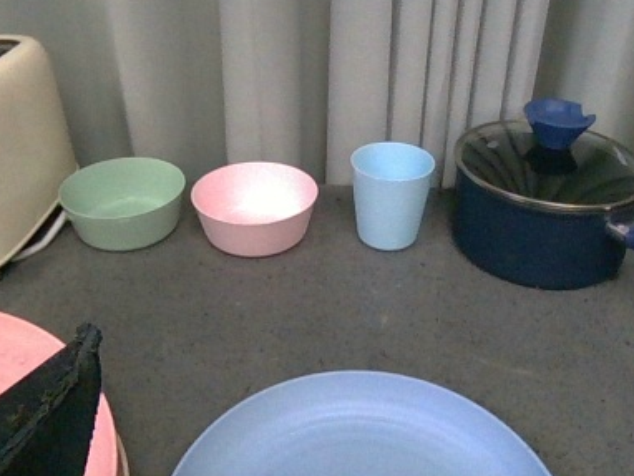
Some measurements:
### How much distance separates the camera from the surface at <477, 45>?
Along the camera's viewing axis, the surface at <477, 45> is 0.631m out.

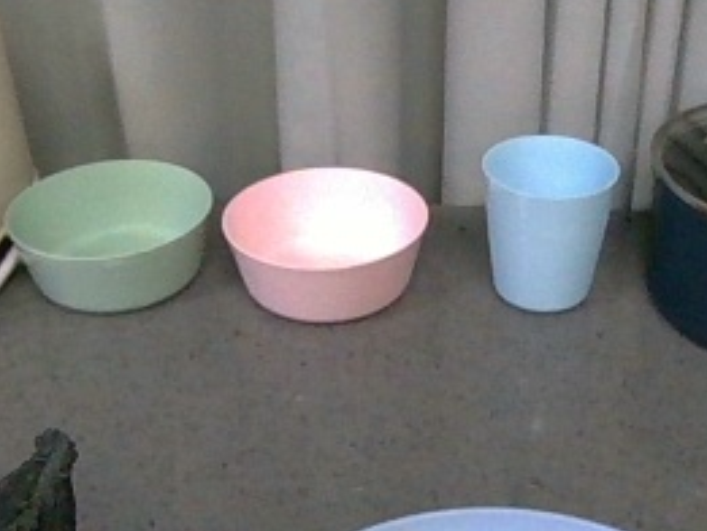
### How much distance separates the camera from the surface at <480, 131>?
Along the camera's viewing axis, the surface at <480, 131> is 0.689m out.

